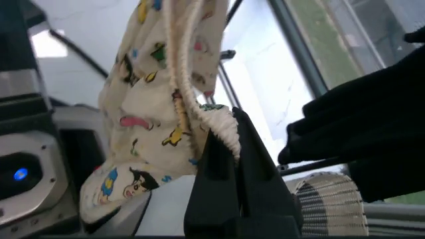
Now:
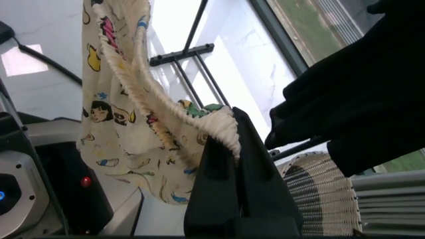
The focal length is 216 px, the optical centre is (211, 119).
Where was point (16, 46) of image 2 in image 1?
[47, 30]
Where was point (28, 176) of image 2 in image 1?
[51, 158]
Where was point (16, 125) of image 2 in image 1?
[45, 107]
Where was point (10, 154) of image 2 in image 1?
[38, 134]
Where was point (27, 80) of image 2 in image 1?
[53, 64]
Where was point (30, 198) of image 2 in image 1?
[51, 180]
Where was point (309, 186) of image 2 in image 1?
[319, 206]
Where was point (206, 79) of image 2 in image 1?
[224, 85]
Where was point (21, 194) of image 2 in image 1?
[43, 175]
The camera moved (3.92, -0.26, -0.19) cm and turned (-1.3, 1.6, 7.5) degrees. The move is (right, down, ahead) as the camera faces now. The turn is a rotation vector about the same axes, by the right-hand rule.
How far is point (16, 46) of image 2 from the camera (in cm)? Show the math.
Match in image 1: (47, 30)
Lens distortion: small
With the camera's turn undone = (47, 30) rotated by (1.3, -1.6, -7.5) degrees = (25, 45)
Parallax in x = 25 - 16 = 9 px, too small to triangulate
Depth by eye ≈ 84.9 cm
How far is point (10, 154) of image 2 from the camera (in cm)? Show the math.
Match in image 1: (38, 134)
Lens distortion: small
With the camera's turn undone = (38, 134) rotated by (1.3, -1.6, -7.5) degrees = (32, 153)
Parallax in x = 32 - 10 = 22 px
Pixels from centre = 32 - 211 = -179 px
Depth = (focal length * move right - pixels from centre * move ahead) / parallax = (216 * 3.92 - (-179) * (-0.19)) / 22 = (846.72 - 34.01) / 22 = 812.71 / 22 = 36.9 cm
